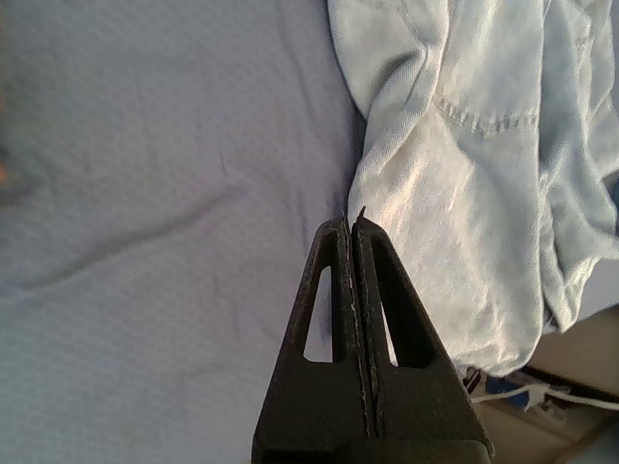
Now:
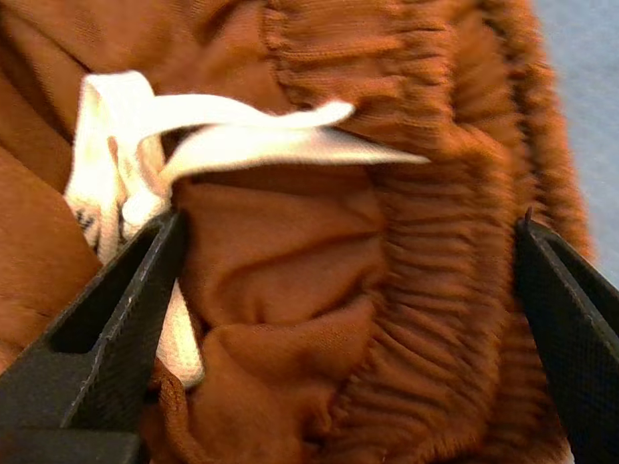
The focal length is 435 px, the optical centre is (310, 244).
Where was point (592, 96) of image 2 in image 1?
out of view
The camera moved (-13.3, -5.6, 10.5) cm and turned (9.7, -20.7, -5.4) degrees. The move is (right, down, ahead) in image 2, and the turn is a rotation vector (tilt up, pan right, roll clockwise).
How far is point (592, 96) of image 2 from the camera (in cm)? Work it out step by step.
In image 1: out of view, so can't triangulate
Depth by eye ≈ 16.9 cm
